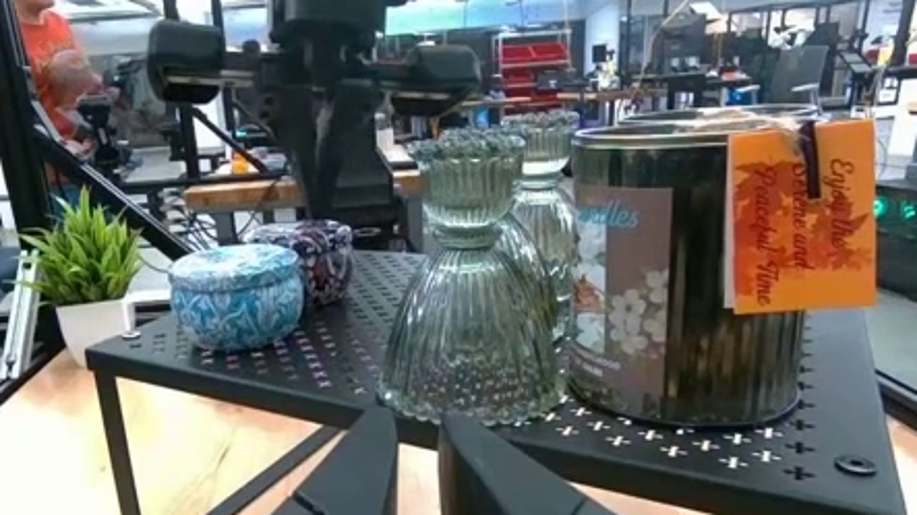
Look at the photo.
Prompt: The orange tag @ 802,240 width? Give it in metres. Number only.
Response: 0.037

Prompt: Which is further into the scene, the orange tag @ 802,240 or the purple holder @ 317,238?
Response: purple holder

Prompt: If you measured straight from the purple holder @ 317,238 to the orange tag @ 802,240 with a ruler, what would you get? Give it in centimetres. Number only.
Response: 22.0

